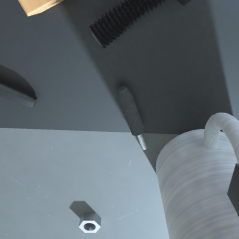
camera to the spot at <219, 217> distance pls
0.118 m
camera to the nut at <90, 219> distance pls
0.228 m
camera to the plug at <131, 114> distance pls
0.166 m
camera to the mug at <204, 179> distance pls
0.141 m
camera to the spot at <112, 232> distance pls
0.252 m
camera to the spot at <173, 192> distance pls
0.153 m
